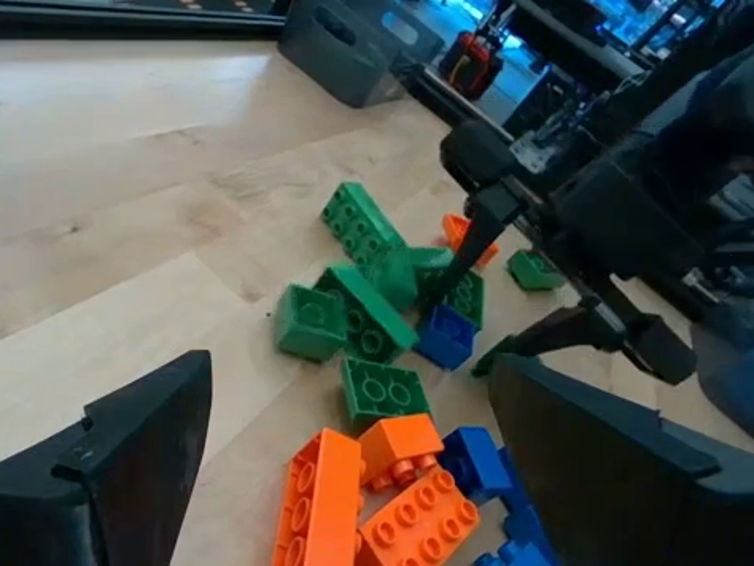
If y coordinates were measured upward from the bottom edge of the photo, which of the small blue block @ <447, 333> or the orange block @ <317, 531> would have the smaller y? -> the orange block
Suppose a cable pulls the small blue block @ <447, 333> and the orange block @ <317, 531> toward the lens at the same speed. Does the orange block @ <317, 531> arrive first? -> yes
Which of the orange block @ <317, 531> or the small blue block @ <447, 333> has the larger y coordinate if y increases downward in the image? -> the orange block
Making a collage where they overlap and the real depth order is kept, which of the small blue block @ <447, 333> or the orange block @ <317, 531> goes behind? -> the small blue block
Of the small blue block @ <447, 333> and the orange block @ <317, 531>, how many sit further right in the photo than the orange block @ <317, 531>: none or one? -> one
